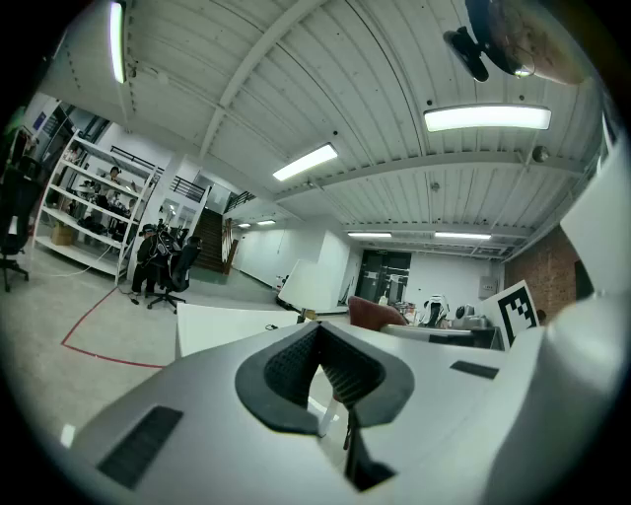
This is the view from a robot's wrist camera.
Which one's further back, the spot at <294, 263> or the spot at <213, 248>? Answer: spot at <213, 248>
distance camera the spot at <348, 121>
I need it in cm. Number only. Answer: 145
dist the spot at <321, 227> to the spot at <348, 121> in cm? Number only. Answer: 281
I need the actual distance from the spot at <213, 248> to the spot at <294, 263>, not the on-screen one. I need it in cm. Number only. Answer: 345
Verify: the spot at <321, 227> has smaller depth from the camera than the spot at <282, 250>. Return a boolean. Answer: true
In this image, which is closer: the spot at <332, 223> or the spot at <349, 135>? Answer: spot at <349, 135>
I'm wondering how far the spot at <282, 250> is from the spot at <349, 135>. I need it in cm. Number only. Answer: 387
